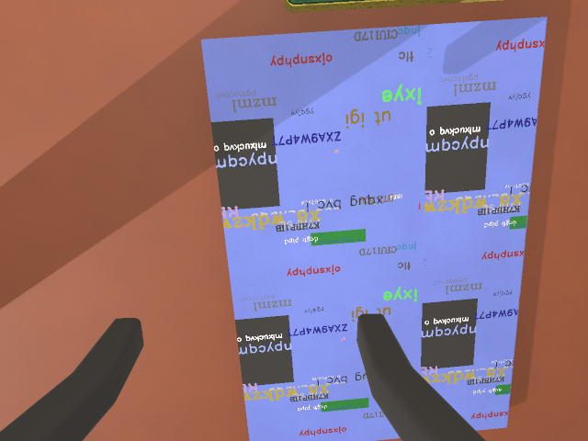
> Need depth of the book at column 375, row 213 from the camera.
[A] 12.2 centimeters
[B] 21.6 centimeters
[B] 21.6 centimeters
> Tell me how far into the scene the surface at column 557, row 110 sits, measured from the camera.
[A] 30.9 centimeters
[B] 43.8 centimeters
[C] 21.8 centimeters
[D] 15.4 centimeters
[C] 21.8 centimeters
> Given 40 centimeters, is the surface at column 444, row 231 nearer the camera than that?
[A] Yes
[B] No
[A] Yes
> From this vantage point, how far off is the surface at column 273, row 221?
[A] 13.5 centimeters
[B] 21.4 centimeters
[B] 21.4 centimeters
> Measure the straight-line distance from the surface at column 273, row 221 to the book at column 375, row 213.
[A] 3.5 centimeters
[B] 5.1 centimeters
[B] 5.1 centimeters
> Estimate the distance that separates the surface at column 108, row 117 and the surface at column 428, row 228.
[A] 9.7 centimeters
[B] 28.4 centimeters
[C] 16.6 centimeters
[C] 16.6 centimeters
